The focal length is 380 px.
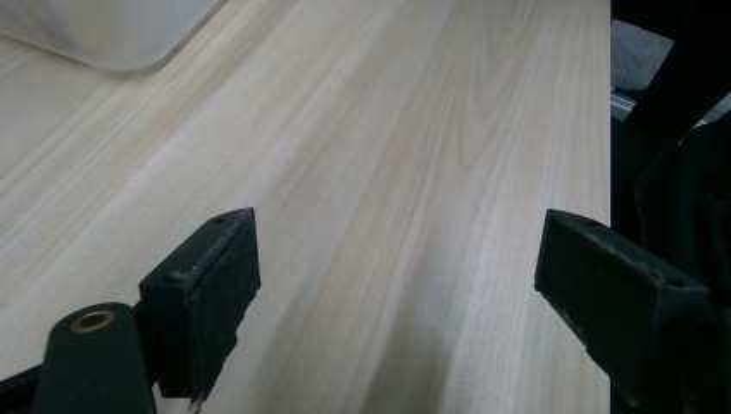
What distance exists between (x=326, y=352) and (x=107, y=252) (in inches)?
3.22

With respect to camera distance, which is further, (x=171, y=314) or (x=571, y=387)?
(x=571, y=387)

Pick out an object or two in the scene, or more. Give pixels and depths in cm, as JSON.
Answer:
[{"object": "bin", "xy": [111, 28], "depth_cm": 14.2}]

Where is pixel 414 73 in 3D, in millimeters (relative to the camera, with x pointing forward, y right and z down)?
(199, 26, -71)

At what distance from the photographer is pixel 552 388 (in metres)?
0.127

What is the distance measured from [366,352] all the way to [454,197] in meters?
0.075

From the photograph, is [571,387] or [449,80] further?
[449,80]

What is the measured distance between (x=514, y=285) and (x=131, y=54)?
0.182 meters

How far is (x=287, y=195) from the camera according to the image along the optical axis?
14.9 cm

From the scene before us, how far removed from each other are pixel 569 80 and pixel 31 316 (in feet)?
0.880

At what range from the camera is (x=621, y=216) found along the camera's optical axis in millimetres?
263

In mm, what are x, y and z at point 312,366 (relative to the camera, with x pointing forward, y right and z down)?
(119, -17, 51)

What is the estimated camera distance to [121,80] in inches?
6.45

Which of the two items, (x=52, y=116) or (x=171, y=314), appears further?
(x=52, y=116)

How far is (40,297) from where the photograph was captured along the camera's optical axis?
4.57 inches

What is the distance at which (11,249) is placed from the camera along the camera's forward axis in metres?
0.122

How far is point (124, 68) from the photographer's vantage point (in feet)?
0.524

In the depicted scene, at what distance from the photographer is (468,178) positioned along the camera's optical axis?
168 mm
